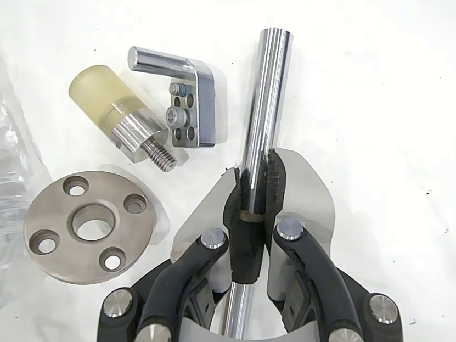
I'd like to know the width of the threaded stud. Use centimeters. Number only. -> 2.4
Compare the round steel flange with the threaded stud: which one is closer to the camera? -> threaded stud
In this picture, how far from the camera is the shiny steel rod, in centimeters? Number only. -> 11.1
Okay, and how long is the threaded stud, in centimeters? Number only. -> 6.2
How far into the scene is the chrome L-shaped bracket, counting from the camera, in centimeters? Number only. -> 12.5
